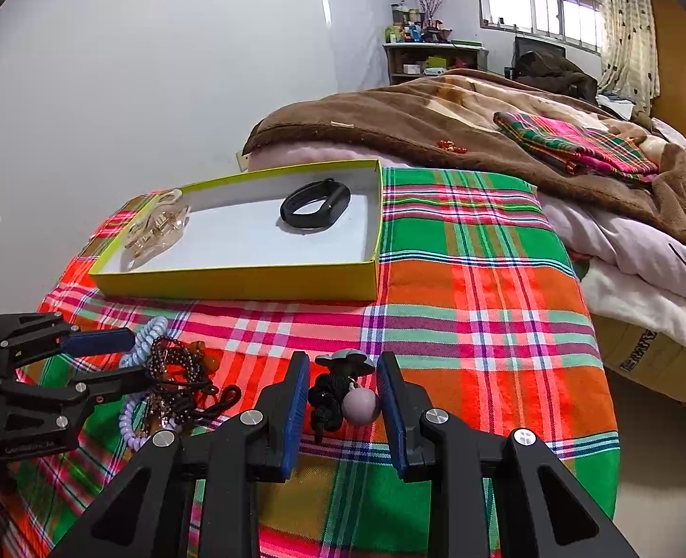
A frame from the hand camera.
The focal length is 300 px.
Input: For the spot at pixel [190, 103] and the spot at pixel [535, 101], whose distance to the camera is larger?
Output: The spot at pixel [190, 103] lies farther out.
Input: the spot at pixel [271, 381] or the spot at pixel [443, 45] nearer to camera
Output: It looks like the spot at pixel [271, 381] is nearer.
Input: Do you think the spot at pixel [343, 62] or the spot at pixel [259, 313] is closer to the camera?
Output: Closer: the spot at pixel [259, 313]
